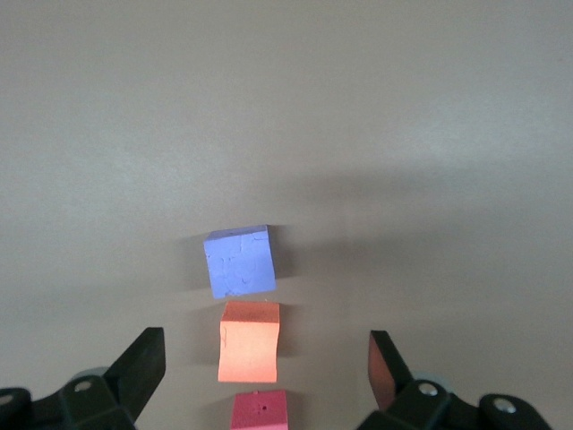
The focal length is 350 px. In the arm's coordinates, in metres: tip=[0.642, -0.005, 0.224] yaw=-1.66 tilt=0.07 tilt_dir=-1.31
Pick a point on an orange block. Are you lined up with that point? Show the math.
Orange block: at (239, 338)
Going straight down, the gripper lands at: (267, 271)
Gap right in the picture ~ -0.014 m
Gap up in the picture ~ 0.007 m (measured parallel to the ground, though from here the point appears below the landing spot)
Picture right, in the arm's axes = (cos(yaw), sin(yaw)) = (cos(-1.66), sin(-1.66)) = (-0.089, -0.996)
Picture up, in the arm's axes = (-sin(yaw), cos(yaw)) = (0.996, -0.089)
Move = gap right * picture right + gap up * picture up = -0.014 * (-0.089, -0.996) + 0.007 * (0.996, -0.089) = (0.008, 0.013) m
Goal = tip + move = (0.642, -0.005) + (0.008, 0.013) = (0.650, 0.008) m
Distance to move = sqrt(0.008**2 + 0.013**2) = 0.015 m
Lined up (within 0.02 m)? 0.015 < 0.02, so yes
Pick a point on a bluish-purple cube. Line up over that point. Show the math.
Bluish-purple cube: at (239, 259)
Going straight down, the gripper lands at: (267, 271)
Gap right in the picture ~ -0.027 m
Gap up in the picture ~ 0.013 m
Picture right, in the arm's axes = (cos(yaw), sin(yaw)) = (cos(-1.66), sin(-1.66)) = (-0.089, -0.996)
Picture up, in the arm's axes = (-sin(yaw), cos(yaw)) = (0.996, -0.089)
Move = gap right * picture right + gap up * picture up = -0.027 * (-0.089, -0.996) + 0.013 * (0.996, -0.089) = (0.015, 0.026) m
Goal = tip + move = (0.642, -0.005) + (0.015, 0.026) = (0.657, 0.021) m
Distance to move = sqrt(0.015**2 + 0.026**2) = 0.030 m
Lined up already (within 0.02 m)? 0.030 >= 0.02, so no
